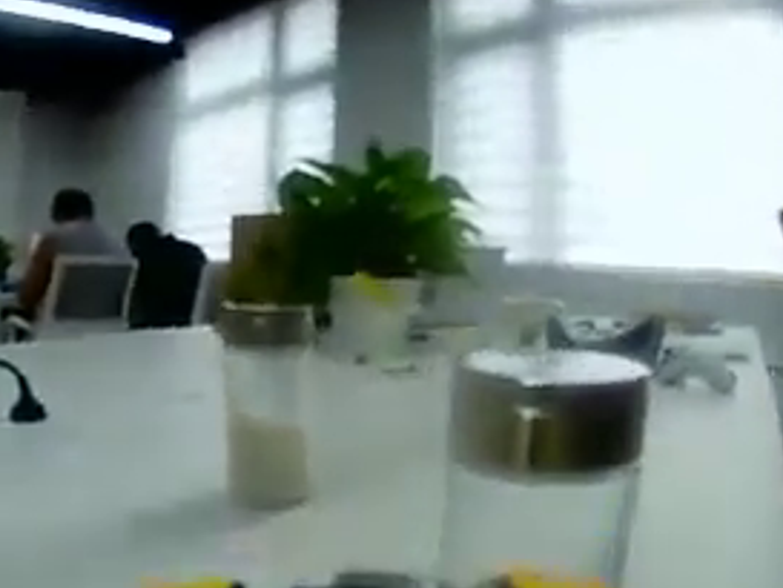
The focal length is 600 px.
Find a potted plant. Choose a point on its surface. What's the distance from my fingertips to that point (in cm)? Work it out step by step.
Where the fingertips would meet: pixel (362, 553), depth ≈ 12.4 cm
Potted plant: pixel (380, 228), depth ≈ 103.1 cm
Ahead = object depth - fingertip depth = 103.1 - 12.4 = 90.7 cm
Right of the fingertips ≈ 1.2 cm
Down from the fingertips ≈ -21.2 cm
Straight-line distance = √(ahead² + right² + down²) = √(90.7² + 1.2² + (-21.2)²) = 93.2 cm
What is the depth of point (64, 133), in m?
4.71
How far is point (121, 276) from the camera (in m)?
2.45
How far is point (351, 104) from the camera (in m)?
3.17
